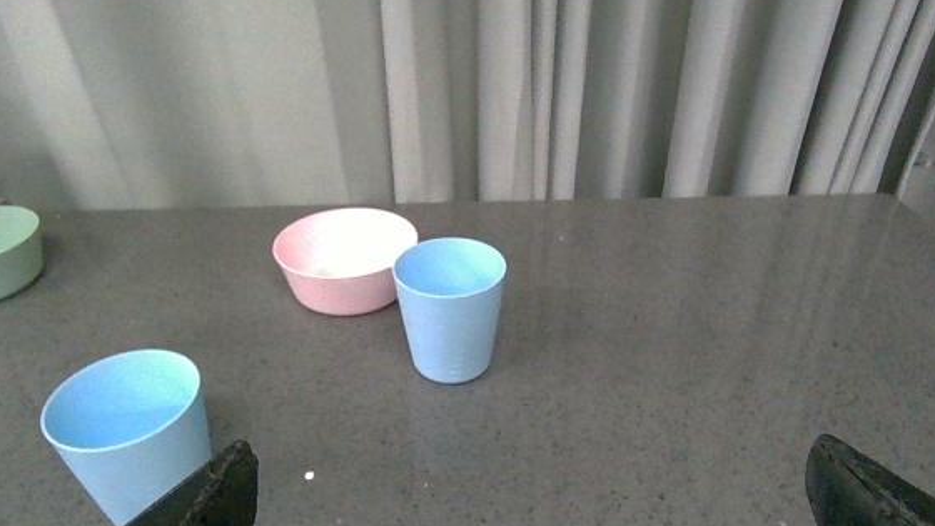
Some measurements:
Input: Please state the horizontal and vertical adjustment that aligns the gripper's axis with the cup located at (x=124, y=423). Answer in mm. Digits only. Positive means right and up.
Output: [-210, -178]
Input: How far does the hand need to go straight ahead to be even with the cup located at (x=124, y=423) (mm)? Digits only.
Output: 218
